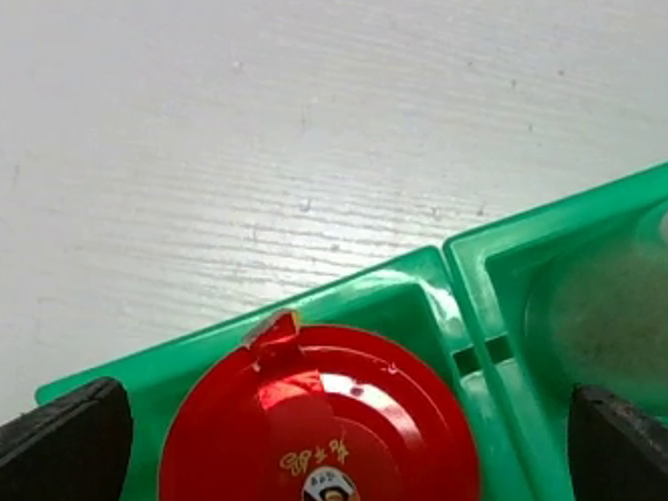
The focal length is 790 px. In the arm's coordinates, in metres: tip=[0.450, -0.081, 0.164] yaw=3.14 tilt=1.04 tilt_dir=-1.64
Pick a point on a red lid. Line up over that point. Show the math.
Red lid: at (318, 481)
Spot straight below the gripper: (340, 401)
Error right in the picture: about -0.004 m
Error up in the picture: about -0.016 m
Picture right, in the arm's axes = (cos(yaw), sin(yaw)) = (cos(3.14), sin(3.14)) = (-1.000, 0.002)
Picture up, in the arm's axes = (-sin(yaw), cos(yaw)) = (-0.002, -1.000)
Move = error right * picture right + error up * picture up = -0.004 * (-1.000, 0.002) + (-0.016) * (-0.002, -1.000) = (0.004, 0.016) m
New position = tip + move = (0.450, -0.081) + (0.004, 0.016) = (0.454, -0.065) m
Distance to move = sqrt(0.004^2 + 0.016^2) = 0.016 m
Lined up before moving (within 0.02 m)? 0.016 < 0.02, so yes
